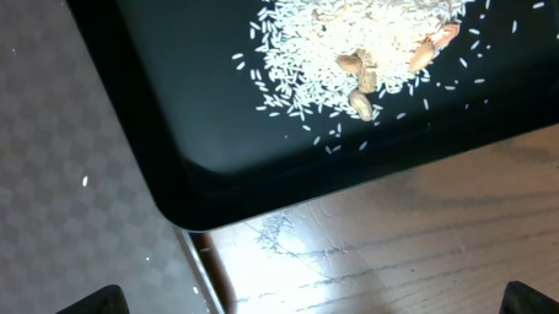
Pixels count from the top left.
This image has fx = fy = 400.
Point x=551, y=233 sits 26.1 centimetres from the camera.
A string stretched from point x=551, y=233 to point x=264, y=279 would measure 20.3 centimetres.
The distance separating point x=124, y=33 and point x=428, y=26 is roughly 17.9 centimetres.
Point x=124, y=33 appears at a camera distance of 24.6 centimetres.
The image puts point x=60, y=106 at a depth of 26.1 centimetres.
